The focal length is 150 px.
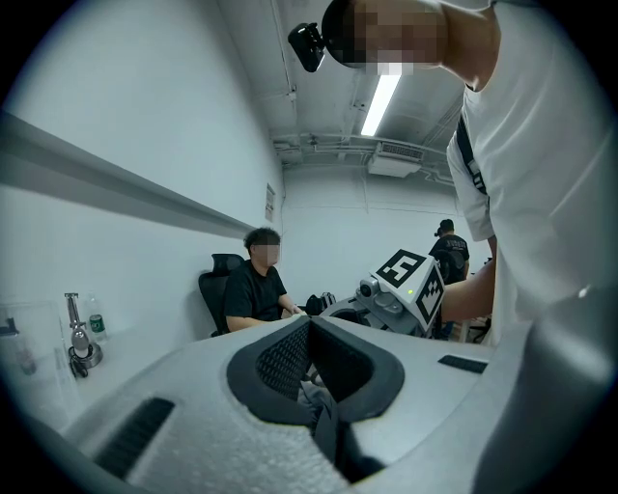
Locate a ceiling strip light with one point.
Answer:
(381, 101)

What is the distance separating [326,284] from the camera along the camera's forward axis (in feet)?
8.059

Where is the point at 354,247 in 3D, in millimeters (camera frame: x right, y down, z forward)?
(810, 53, 2458)

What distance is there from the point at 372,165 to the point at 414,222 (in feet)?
4.385

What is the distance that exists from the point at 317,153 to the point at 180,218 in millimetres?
2396

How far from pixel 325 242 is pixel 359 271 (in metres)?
0.782

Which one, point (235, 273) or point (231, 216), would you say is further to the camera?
point (231, 216)

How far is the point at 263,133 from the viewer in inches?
64.52

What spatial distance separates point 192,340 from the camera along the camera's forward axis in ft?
2.566

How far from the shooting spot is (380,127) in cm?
172.8

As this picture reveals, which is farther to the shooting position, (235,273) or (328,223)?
(328,223)

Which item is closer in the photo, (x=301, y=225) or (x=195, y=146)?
(x=195, y=146)

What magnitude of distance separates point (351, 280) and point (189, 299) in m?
2.278

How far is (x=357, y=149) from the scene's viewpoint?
7.016 feet

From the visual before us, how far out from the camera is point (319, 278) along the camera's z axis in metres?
2.470

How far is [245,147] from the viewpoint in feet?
4.216

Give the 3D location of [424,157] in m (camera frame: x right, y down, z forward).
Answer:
(2.152, -1.613, 2.028)

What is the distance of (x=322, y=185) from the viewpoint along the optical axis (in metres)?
2.561
